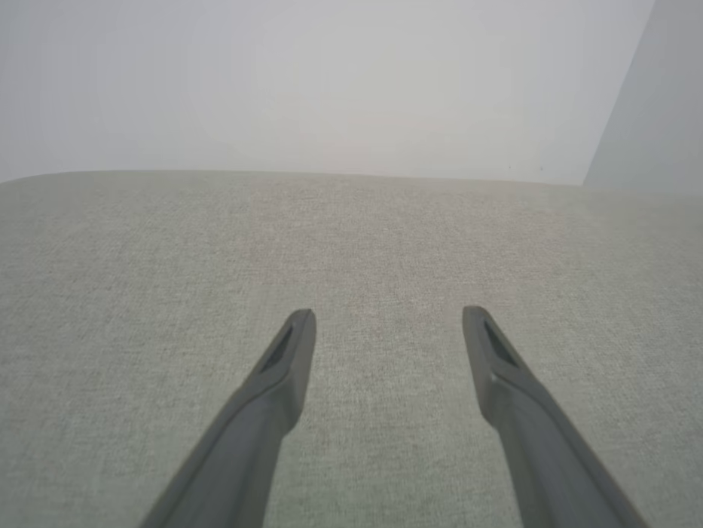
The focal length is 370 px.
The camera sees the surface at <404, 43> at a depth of 55 centimeters.
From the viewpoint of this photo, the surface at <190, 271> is 28 centimeters away.
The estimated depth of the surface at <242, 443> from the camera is 7 centimeters.
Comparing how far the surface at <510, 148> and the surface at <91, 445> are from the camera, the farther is the surface at <510, 148>.
